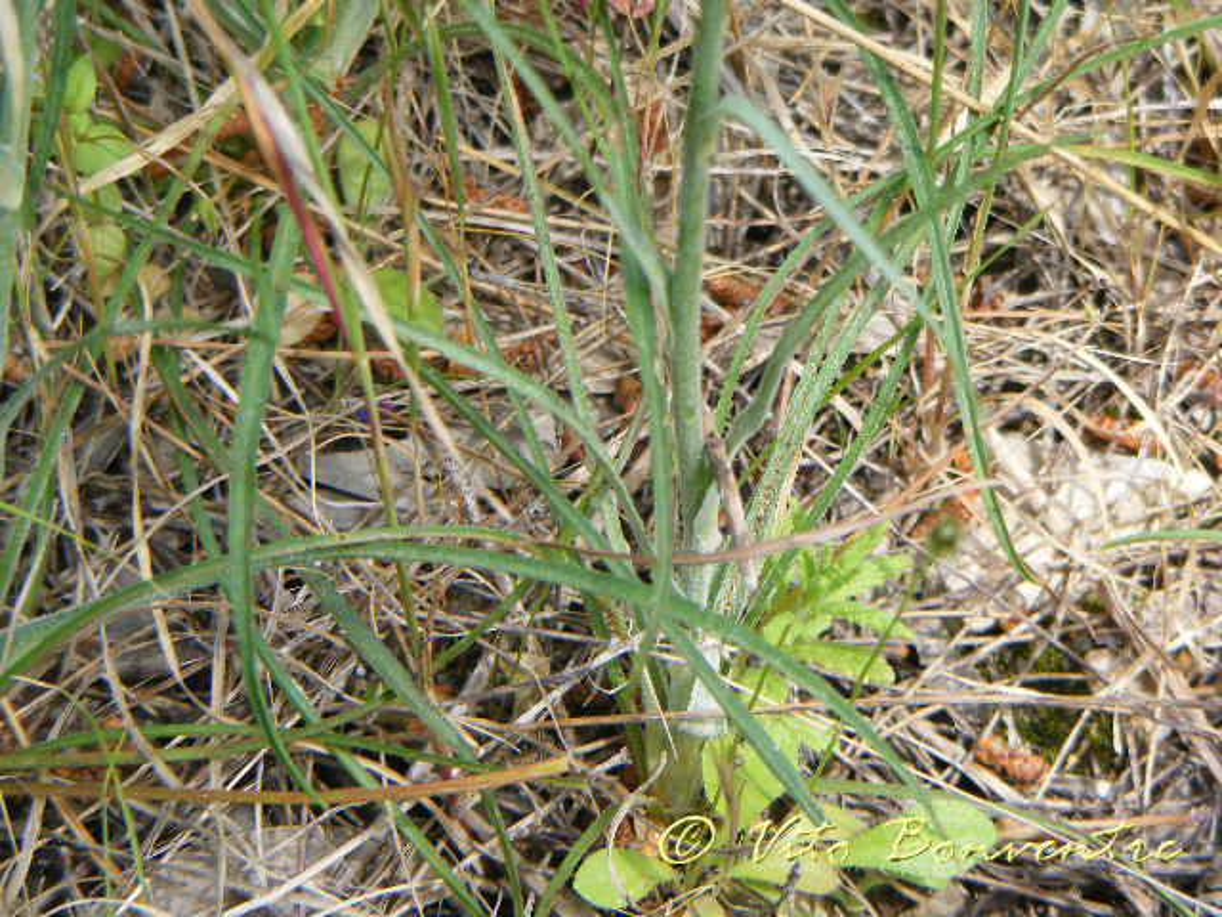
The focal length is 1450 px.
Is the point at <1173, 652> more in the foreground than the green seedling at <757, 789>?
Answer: no
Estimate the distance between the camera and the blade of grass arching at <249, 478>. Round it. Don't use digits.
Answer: twenty-five centimetres
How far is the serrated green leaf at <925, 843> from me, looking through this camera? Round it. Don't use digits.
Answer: thirty-one centimetres
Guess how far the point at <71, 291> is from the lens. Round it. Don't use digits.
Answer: thirty-six centimetres
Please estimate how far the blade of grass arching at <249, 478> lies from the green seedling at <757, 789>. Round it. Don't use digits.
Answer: thirteen centimetres
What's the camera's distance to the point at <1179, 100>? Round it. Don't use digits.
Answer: forty-two centimetres
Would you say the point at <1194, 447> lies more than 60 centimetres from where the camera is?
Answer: no
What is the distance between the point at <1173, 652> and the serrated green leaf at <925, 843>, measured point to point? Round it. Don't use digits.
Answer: nine centimetres
